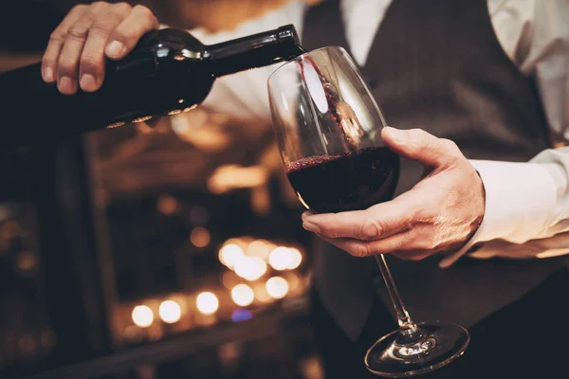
From where the picture was taken, the wine glass located at <351, 181> is about 46.0 centimeters away.
The distance between the lens and the glass stem is 46.2 centimeters.
The camera is separated from the surface at <88, 37> by 51.0 centimeters.
The bottle neck has a depth from the camera of 50.7 centimeters.
In this photo, of the surface at <525, 285> and the surface at <490, 199>, the one closer to the camera is the surface at <490, 199>.
The surface at <434, 98> lies at roughly 58.5 centimeters from the camera.
The estimated distance from the wine glass located at <351, 181> to the bottle neck located at <253, 51> is 12.4 centimeters.
